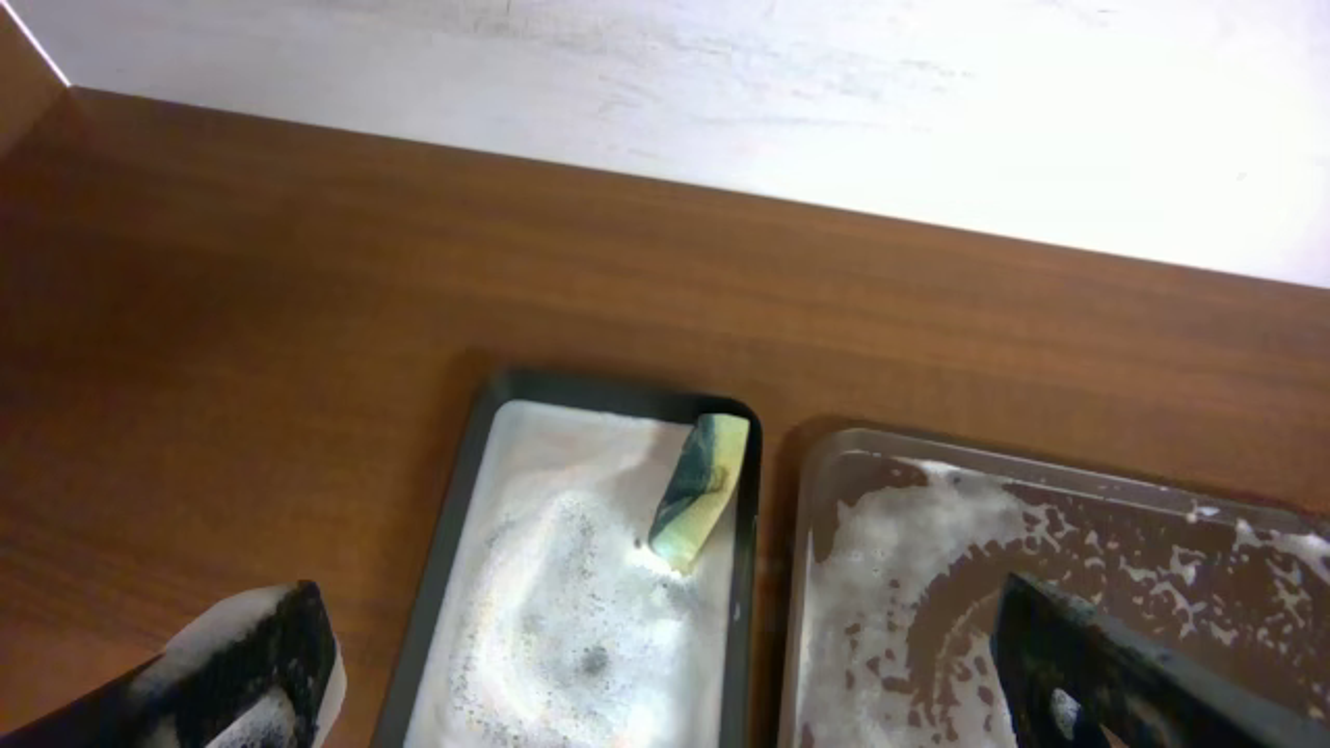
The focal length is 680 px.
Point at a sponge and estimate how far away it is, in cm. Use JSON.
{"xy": [697, 489], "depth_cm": 40.6}
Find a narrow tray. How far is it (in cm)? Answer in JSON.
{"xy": [445, 562], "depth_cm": 40.6}
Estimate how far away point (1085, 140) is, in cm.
49.9
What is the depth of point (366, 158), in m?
0.574
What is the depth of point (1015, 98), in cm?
47.7
